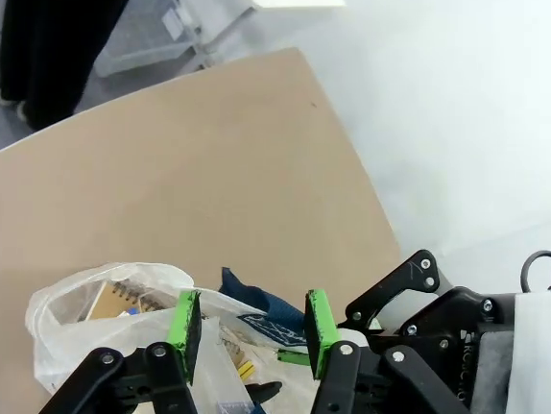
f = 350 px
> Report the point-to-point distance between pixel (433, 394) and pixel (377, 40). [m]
about 1.315 meters
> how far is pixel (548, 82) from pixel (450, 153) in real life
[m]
about 0.482 meters
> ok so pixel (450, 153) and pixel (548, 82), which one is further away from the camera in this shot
pixel (450, 153)
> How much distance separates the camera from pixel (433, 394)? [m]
about 0.080 meters
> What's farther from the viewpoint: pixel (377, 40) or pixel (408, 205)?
pixel (408, 205)
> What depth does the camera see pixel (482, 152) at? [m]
about 1.143 meters
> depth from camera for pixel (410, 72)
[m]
about 1.156 meters
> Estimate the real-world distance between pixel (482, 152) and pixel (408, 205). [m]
about 0.405 meters
